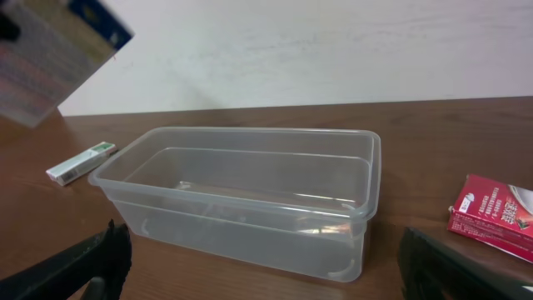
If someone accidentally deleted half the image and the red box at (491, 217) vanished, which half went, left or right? Right
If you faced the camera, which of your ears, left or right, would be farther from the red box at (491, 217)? Right
